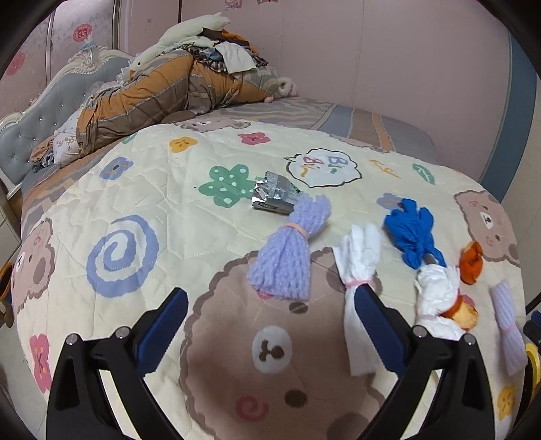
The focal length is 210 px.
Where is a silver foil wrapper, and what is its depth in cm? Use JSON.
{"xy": [274, 196], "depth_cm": 26.7}
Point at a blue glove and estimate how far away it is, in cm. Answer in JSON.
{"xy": [413, 230], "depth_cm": 22.5}
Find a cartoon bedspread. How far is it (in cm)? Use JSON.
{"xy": [152, 190], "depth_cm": 28.9}
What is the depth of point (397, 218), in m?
0.24
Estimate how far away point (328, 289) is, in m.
0.20
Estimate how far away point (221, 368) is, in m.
0.14
